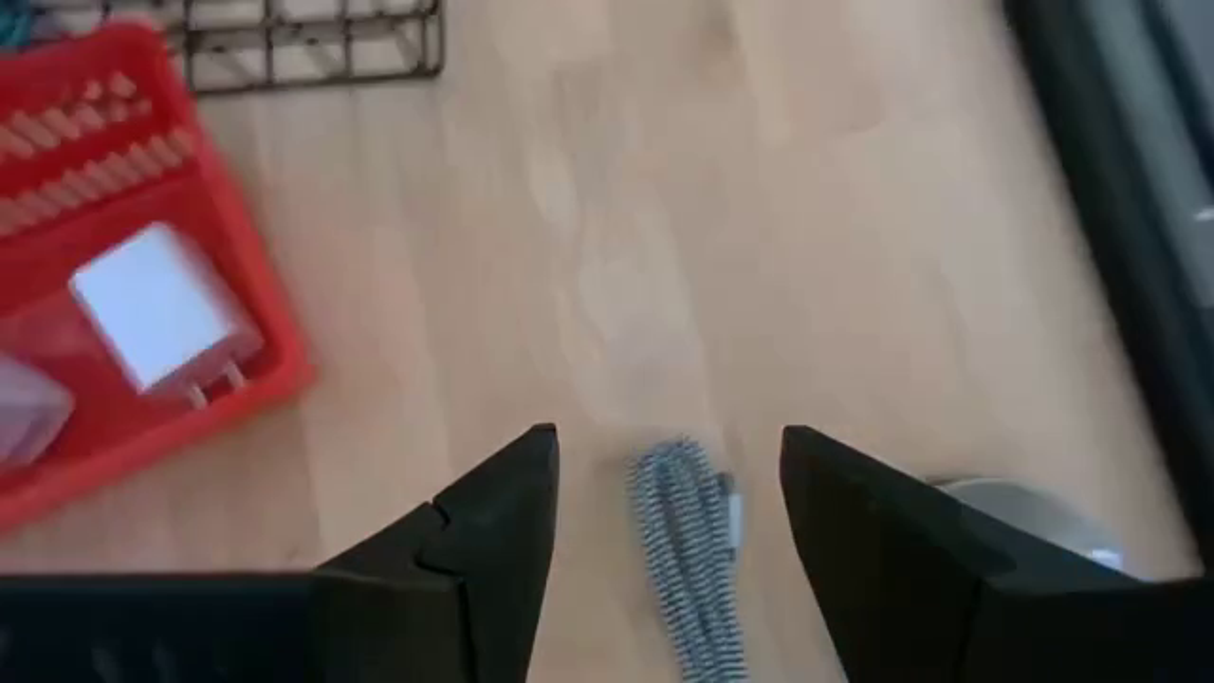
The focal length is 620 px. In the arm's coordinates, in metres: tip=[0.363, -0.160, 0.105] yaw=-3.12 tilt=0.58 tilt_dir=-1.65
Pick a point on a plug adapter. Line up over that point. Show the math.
Plug adapter: at (162, 312)
Where the gripper would land: (616, 464)
Offset right in the image ≈ -0.140 m
Offset up in the image ≈ 0.044 m
Image right, in the arm's axes = (cos(yaw), sin(yaw)) = (cos(-3.12), sin(-3.12)) = (-1.000, -0.022)
Image up, in the arm's axes = (-sin(yaw), cos(yaw)) = (0.022, -1.000)
Move = offset right * image right + offset up * image up = -0.140 * (-1.000, -0.022) + 0.044 * (0.022, -1.000) = (0.141, -0.041) m
Goal = tip + move = (0.363, -0.160) + (0.141, -0.041) = (0.504, -0.201) m
Distance to move = sqrt(0.141^2 + (-0.041)^2) = 0.147 m
Lined up to begin with (within 0.02 m)? 0.147 >= 0.02, so no
